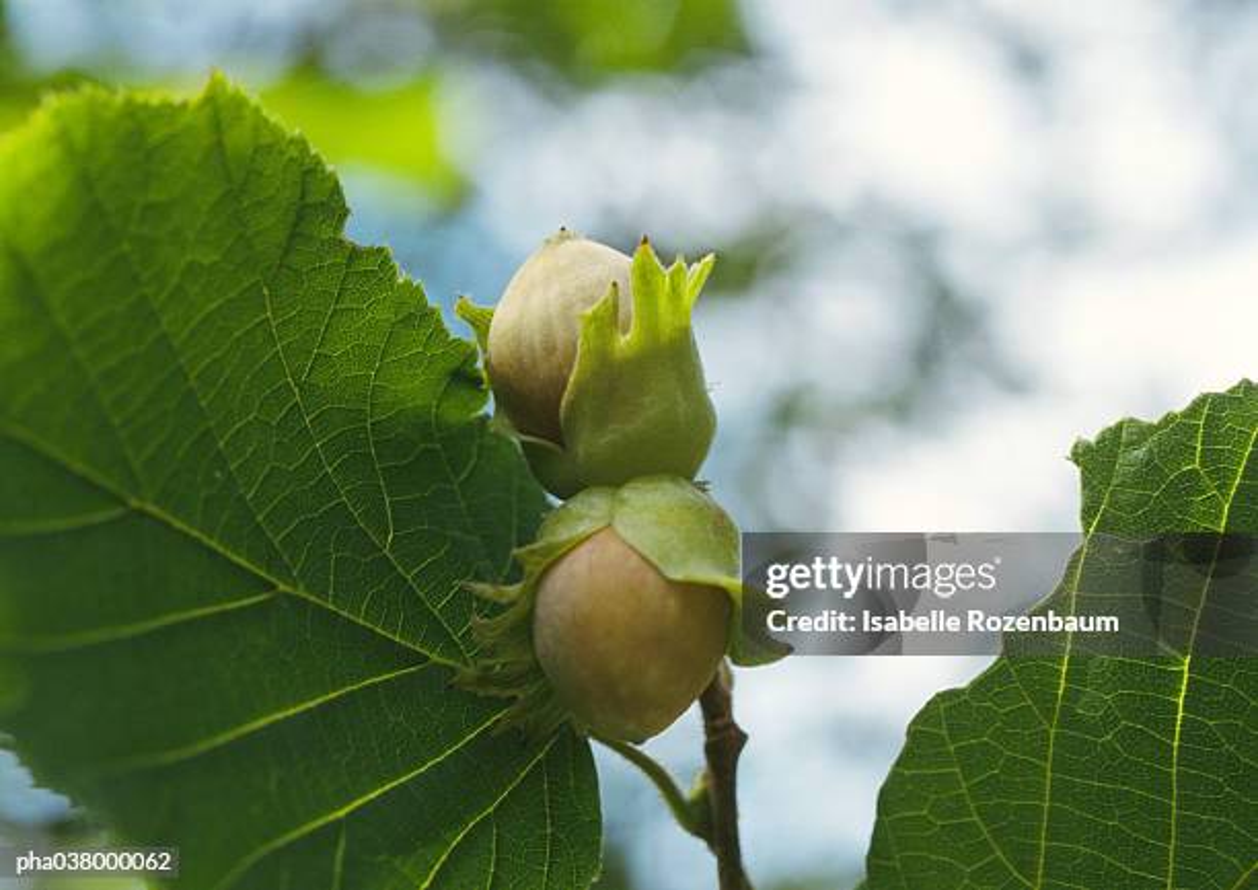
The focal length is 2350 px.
Does a 1.2 cm opening suffice to grasp the green hazelnut located at (619,611) across its width?
A. No B. Yes
Answer: A
Distance of the twig located at (662,786) relative to the green hazelnut located at (619,611)?
A. 2 cm B. 4 cm
Answer: B
I need to know which of the green hazelnut located at (619,611) and the twig located at (662,786) is farther from the camera.
A. the twig B. the green hazelnut
Answer: A
